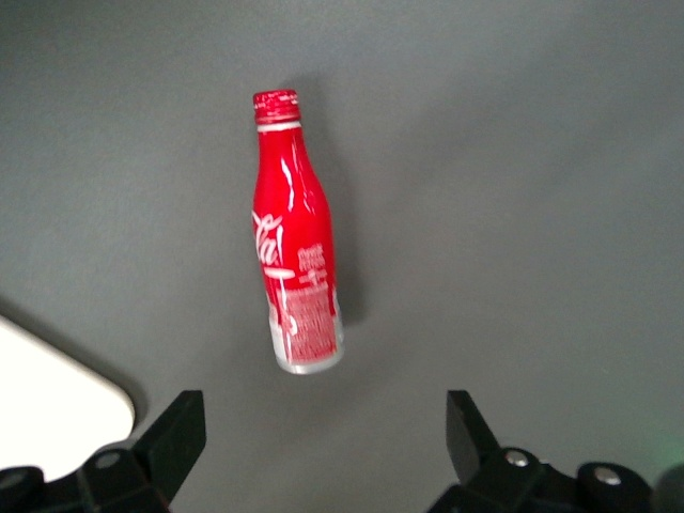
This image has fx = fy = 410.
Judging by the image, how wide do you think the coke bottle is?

It measures about 4.8 centimeters.

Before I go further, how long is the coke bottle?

I'd say 17.9 centimeters.

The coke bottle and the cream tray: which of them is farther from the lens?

The cream tray is further away.

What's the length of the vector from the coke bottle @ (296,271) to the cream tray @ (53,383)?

My estimate is 23.2 centimeters.

